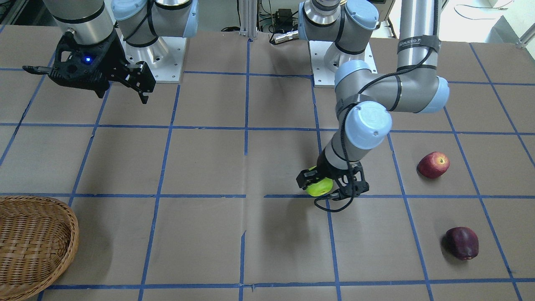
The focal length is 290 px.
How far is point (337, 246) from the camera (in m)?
0.796
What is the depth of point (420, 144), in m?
0.977
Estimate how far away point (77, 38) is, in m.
0.440
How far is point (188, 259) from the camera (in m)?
0.761
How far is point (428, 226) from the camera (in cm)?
83.4
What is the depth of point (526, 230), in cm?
83.6
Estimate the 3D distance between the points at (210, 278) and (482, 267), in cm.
72.3
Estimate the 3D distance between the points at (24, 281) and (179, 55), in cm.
83.2
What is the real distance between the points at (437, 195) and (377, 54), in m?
0.613
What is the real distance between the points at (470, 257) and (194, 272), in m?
0.706
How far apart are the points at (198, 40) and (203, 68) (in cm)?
14.9
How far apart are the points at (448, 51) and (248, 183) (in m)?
1.017
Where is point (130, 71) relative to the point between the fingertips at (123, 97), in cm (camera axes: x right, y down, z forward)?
5.2, -3.3, -8.2
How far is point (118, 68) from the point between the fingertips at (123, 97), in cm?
10.3
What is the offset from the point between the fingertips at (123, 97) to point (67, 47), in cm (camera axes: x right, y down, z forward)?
-0.3, -4.5, -17.1
